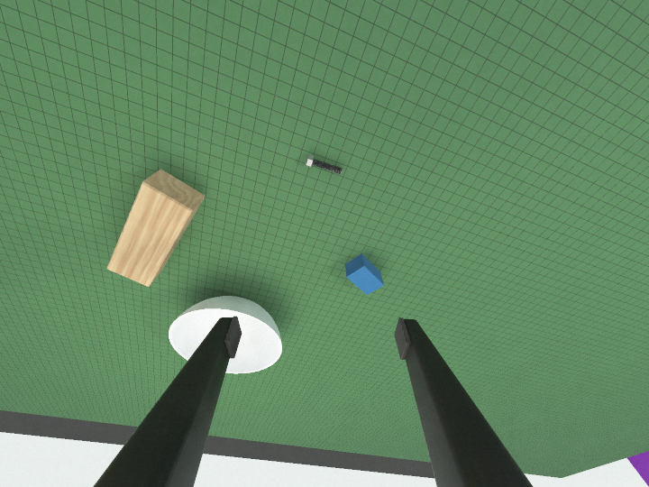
* **the bowl near column 253, row 338 L/R of the fingertips:** Left
* **forward reach from the gripper tips to the bolt near column 322, row 164:** 13.0 centimetres
* **the block near column 154, row 227 side relative to gripper (left/right):** Left
